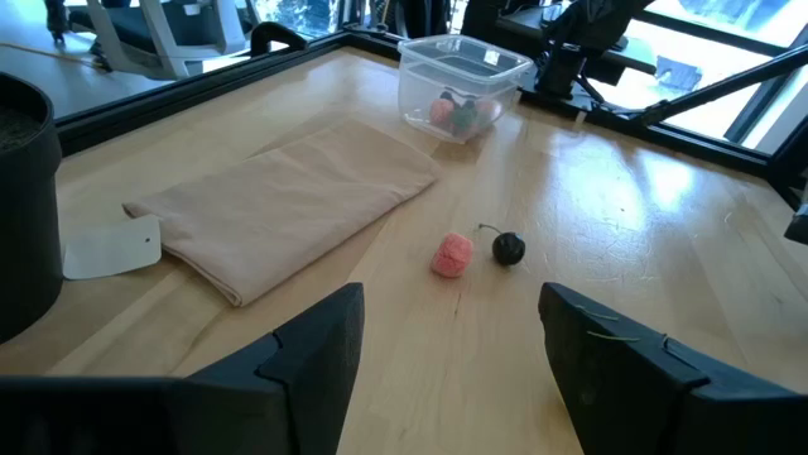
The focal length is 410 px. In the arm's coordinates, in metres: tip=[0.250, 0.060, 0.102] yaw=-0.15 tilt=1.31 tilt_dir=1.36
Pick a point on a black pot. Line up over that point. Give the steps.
Black pot: pixel (29, 162)
Where the gripper would land: below the picture
Gap right in the picture: about -0.156 m
Gap up in the picture: about 0.065 m
Picture right, in the arm's axes = (cos(yaw), sin(yaw)) = (cos(-0.15), sin(-0.15)) = (0.989, -0.149)
Picture up, in the arm's axes = (-sin(yaw), cos(yaw)) = (0.149, 0.989)
Move = gap right * picture right + gap up * picture up = -0.156 * (0.989, -0.149) + 0.065 * (0.149, 0.989) = (-0.145, 0.088) m
New position = tip + move = (0.250, 0.060) + (-0.145, 0.088) = (0.105, 0.148) m
Distance to move = sqrt((-0.145)^2 + 0.088^2) = 0.170 m
Lined up before the move (within 0.02 m)? 0.170 >= 0.02, so no
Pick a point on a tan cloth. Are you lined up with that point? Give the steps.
Tan cloth: pixel (256, 219)
Where the gripper would land: below the picture
Gap right in the picture: about -0.093 m
Gap up in the picture: about 0.153 m
Picture right, in the arm's axes = (cos(yaw), sin(yaw)) = (cos(-0.15), sin(-0.15)) = (0.989, -0.149)
Picture up, in the arm's axes = (-sin(yaw), cos(yaw)) = (0.149, 0.989)
Move = gap right * picture right + gap up * picture up = -0.093 * (0.989, -0.149) + 0.153 * (0.149, 0.989) = (-0.069, 0.165) m
New position = tip + move = (0.250, 0.060) + (-0.069, 0.165) = (0.181, 0.225) m
Distance to move = sqrt((-0.069)^2 + 0.165^2) = 0.179 m
Lined up (within 0.02 m)? 0.179 >= 0.02, so no
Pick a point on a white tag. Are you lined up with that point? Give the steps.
White tag: pixel (110, 250)
Where the gripper would land: below the picture
Gap right in the picture: about -0.159 m
Gap up in the picture: about 0.102 m
Picture right, in the arm's axes = (cos(yaw), sin(yaw)) = (cos(-0.15), sin(-0.15)) = (0.989, -0.149)
Picture up, in the arm's axes = (-sin(yaw), cos(yaw)) = (0.149, 0.989)
Move = gap right * picture right + gap up * picture up = -0.159 * (0.989, -0.149) + 0.102 * (0.149, 0.989) = (-0.142, 0.125) m
New position = tip + move = (0.250, 0.060) + (-0.142, 0.125) = (0.108, 0.185) m
Distance to move = sqrt((-0.142)^2 + 0.125^2) = 0.189 m
Lined up (within 0.02 m)? 0.189 >= 0.02, so no
